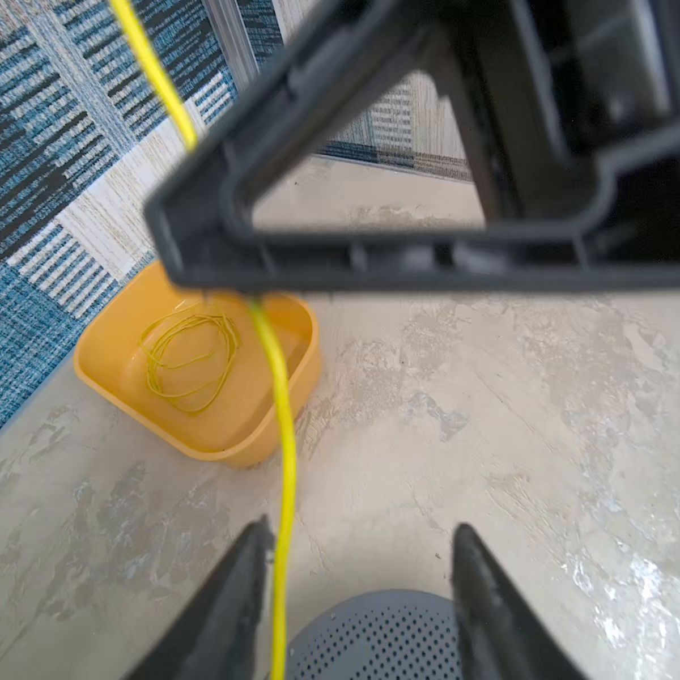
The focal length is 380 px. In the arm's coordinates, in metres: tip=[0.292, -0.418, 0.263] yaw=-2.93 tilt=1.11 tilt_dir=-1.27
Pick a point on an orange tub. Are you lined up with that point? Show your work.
Orange tub: at (305, 377)
Going straight down, the gripper lands at: (408, 597)
Error right in the picture: about -0.083 m
Error up in the picture: about 0.161 m
Picture right, in the arm's axes = (cos(yaw), sin(yaw)) = (cos(-2.93), sin(-2.93)) = (-0.978, -0.210)
Picture up, in the arm's axes = (-sin(yaw), cos(yaw)) = (0.210, -0.978)
Move = error right * picture right + error up * picture up = -0.083 * (-0.978, -0.210) + 0.161 * (0.210, -0.978) = (0.115, -0.140) m
New position = tip + move = (0.292, -0.418) + (0.115, -0.140) = (0.407, -0.558) m
Length of the move = sqrt(0.115^2 + (-0.140)^2) = 0.181 m
Lined up (within 0.02 m)? 0.181 >= 0.02, so no
